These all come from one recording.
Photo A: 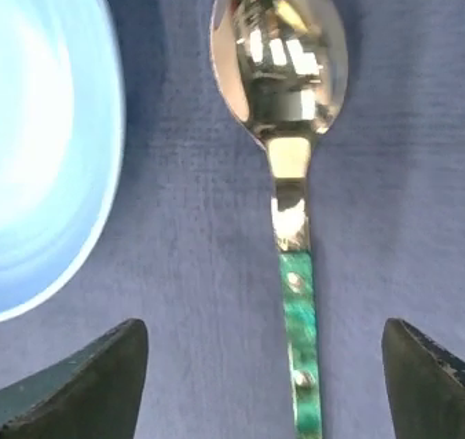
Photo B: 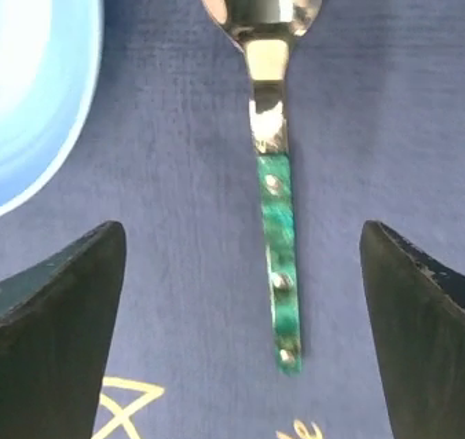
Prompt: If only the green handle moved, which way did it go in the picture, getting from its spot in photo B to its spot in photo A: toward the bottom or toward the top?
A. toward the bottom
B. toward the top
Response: A.

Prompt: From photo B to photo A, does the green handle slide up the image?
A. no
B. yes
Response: A.

